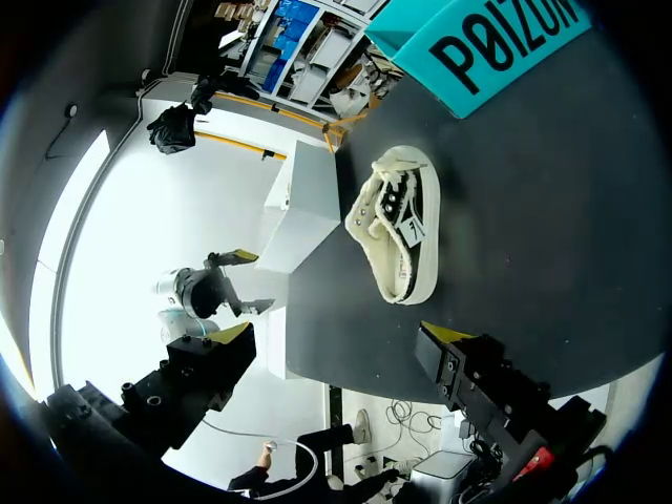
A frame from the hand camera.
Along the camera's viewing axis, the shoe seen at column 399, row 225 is 27.3 cm out.
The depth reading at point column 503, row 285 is 19.5 cm.
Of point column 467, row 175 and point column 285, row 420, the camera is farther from point column 285, row 420.
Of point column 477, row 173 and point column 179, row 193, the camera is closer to point column 477, row 173.
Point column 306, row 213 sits 52.4 cm from the camera.
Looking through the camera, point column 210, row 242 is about 149.0 cm away.
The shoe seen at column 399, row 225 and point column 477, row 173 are 13.5 cm apart.
